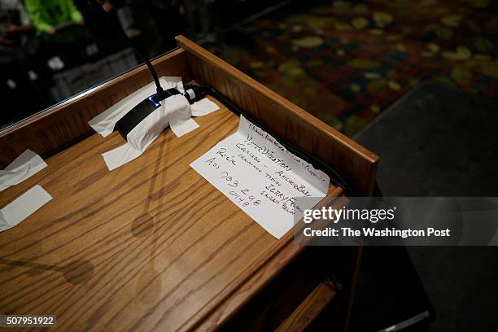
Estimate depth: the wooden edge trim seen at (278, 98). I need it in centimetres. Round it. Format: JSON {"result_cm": 70}
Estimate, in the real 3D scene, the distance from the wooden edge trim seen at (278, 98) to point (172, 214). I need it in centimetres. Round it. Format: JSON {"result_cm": 27}
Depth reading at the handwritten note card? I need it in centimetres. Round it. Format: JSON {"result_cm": 72}
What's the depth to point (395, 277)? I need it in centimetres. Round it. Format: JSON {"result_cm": 108}
